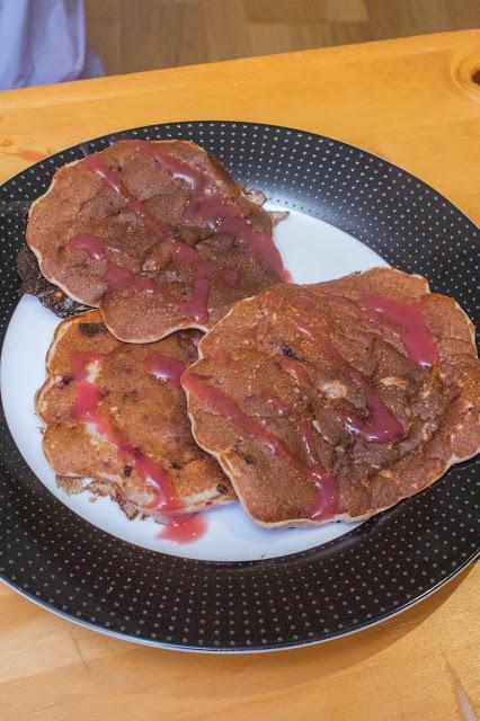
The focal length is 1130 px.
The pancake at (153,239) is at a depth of 573 millimetres.
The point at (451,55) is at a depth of 687 millimetres.
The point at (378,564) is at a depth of 505 millimetres.
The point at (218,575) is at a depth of 504 millimetres.
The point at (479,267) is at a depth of 594 millimetres.
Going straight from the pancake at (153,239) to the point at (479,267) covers 172 millimetres.
